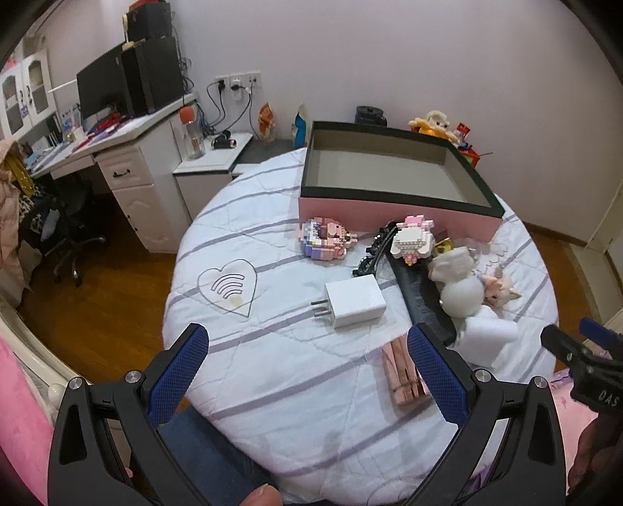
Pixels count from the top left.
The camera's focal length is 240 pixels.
1. How far from the point at (275,145) is the point at (462,370) (inches)?
49.2 inches
2. How far from the point at (108,177) is the point at (132,215) (inches)?
10.0 inches
3. How far from the point at (244,177) is the point at (370,397) (inches)?
14.2 inches
4. Guess how far the point at (244,177) is from the lens. Report lengths in inches.
14.9 inches
5. Given the point at (275,145) and the point at (108,177), return the one closer to the camera.
The point at (108,177)
6. Tell me the distance between the camera and the point at (132,215). Report lengths in inches.
38.5 inches
